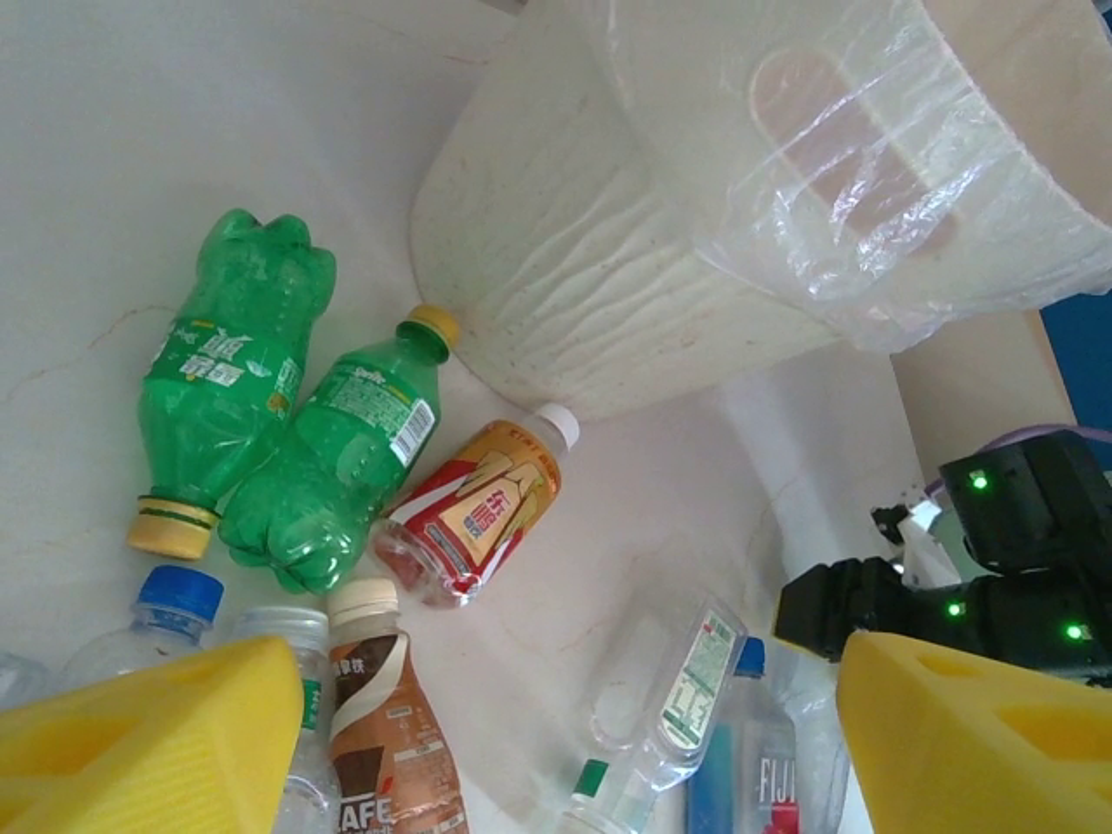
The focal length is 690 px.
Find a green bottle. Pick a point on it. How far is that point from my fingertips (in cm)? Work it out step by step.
Where the fingertips would meet: at (568, 670), depth ≈ 9.4 cm
Green bottle: at (221, 383), depth ≈ 28.3 cm
Ahead = object depth - fingertip depth = 28.3 - 9.4 = 18.9 cm
Right of the fingertips ≈ -14.1 cm
Down from the fingertips ≈ -4.9 cm
Total distance = √(ahead² + right² + down²) = √(18.9² + (-14.1)² + (-4.9)²) = 24.1 cm
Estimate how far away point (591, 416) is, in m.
0.440
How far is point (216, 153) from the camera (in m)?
0.372
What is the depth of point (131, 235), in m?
0.334
